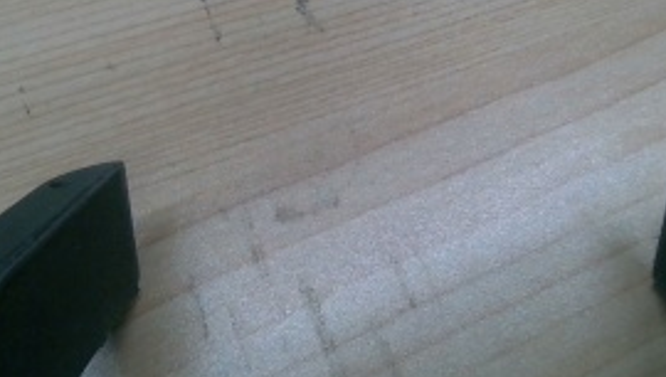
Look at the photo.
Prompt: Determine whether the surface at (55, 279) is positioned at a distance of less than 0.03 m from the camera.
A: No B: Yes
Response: A: No

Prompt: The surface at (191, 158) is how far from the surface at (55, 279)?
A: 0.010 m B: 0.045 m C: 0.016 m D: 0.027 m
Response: B: 0.045 m

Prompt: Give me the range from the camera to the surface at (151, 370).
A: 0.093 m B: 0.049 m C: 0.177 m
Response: A: 0.093 m

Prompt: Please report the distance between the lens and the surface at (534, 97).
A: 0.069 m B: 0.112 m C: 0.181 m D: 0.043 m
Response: B: 0.112 m

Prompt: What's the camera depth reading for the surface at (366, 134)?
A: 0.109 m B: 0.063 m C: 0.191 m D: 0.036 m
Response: A: 0.109 m

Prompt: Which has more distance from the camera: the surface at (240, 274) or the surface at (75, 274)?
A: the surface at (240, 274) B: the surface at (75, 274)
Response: A: the surface at (240, 274)

